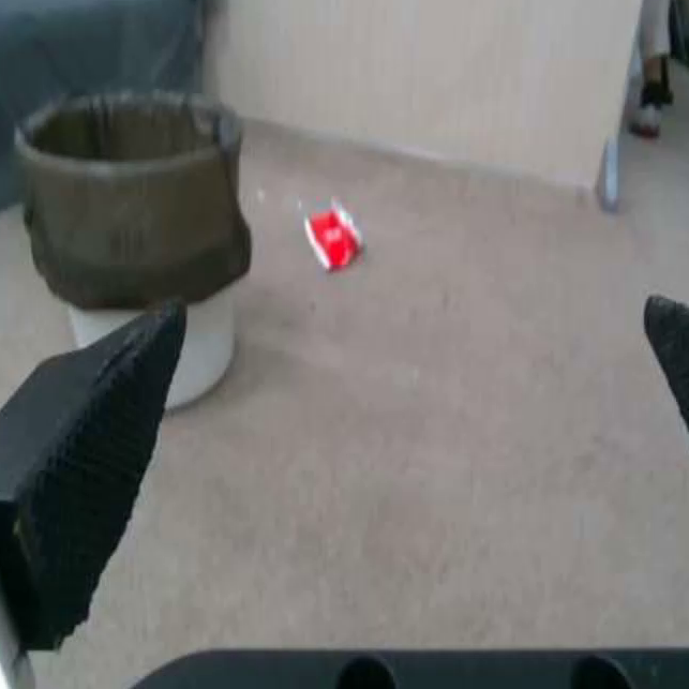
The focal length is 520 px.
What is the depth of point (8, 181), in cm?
102.4
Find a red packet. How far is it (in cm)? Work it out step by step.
Pixel: (333, 238)
Endpoints: (311, 249), (355, 224)
Apparent size = √((355 − 311)² + (249 − 224)²) = 51 px
Physical size ≈ 9.5 cm
Distance = focal length × physical size / apparent size = 520 × 9.5 / 51 = 96.9 cm
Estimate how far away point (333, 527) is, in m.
0.56
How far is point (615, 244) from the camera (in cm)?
117.5
